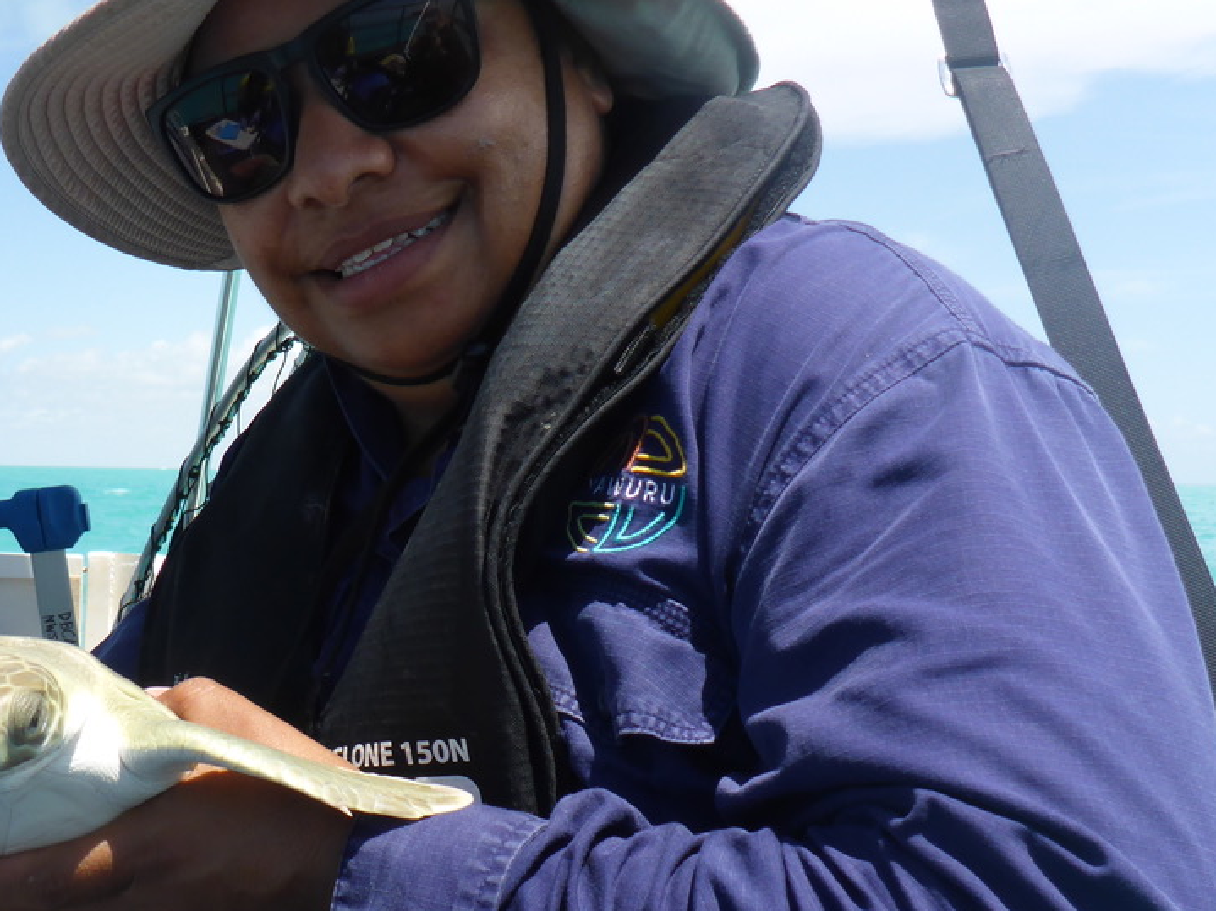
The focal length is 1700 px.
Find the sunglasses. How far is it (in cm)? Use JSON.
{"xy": [352, 68], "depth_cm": 73.9}
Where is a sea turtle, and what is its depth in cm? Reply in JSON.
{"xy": [10, 754], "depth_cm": 61.7}
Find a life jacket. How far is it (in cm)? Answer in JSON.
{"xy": [449, 558], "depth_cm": 64.5}
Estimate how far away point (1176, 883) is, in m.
0.493
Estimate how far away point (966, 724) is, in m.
0.506
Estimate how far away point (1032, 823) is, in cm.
49.2
